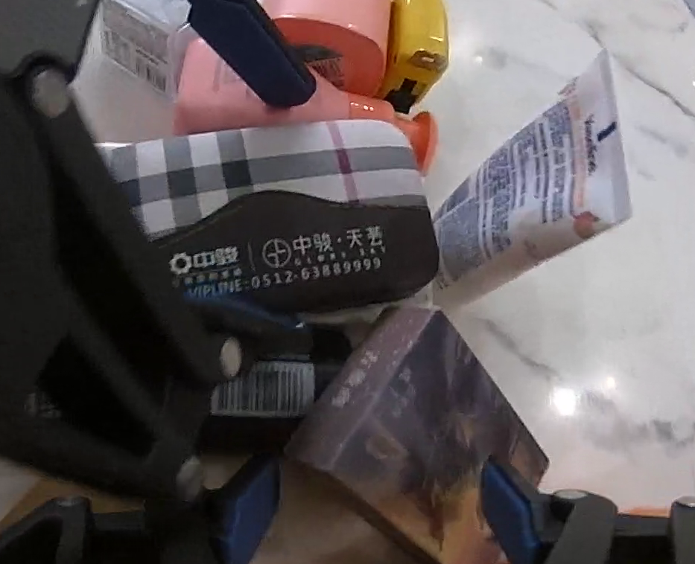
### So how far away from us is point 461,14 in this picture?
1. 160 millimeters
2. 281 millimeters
2

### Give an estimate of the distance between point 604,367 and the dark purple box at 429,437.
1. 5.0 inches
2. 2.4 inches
1

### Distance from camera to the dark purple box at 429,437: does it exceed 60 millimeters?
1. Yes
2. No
1

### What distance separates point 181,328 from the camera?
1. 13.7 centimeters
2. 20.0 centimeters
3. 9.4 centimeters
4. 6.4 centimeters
3

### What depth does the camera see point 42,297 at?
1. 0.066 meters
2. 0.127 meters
1

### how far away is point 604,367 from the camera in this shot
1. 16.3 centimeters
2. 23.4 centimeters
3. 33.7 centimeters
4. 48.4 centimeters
2

